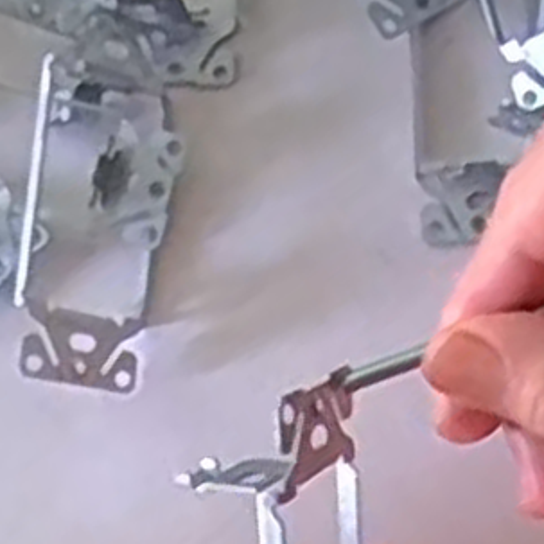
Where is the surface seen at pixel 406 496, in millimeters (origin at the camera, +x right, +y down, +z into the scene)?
(36, 60, 347)

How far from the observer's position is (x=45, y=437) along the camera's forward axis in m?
0.369

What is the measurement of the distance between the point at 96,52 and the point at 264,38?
4.9 centimetres

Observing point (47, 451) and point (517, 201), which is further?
point (47, 451)

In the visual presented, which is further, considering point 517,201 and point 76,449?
point 76,449

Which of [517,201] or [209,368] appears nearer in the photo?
[517,201]

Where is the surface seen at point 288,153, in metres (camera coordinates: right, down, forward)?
(0.005, -0.034, 0.382)

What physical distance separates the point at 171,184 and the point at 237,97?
0.033 metres

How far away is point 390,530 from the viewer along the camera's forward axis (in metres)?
0.346

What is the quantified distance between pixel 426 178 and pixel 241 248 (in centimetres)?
5.6

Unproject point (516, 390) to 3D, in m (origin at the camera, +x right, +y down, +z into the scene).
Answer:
(0.049, 0.024, 0.259)

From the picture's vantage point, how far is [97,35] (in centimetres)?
37.8

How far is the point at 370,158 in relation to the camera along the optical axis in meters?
0.378

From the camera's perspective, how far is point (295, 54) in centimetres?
38.5

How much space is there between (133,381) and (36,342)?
0.030 meters

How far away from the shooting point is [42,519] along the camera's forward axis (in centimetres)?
36.2

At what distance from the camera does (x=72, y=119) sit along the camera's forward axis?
38.8 centimetres

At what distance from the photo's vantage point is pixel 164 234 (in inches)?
14.81

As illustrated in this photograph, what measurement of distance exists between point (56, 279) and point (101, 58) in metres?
0.063

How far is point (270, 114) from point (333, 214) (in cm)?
3.5

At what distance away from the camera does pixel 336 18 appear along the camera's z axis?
1.260 feet
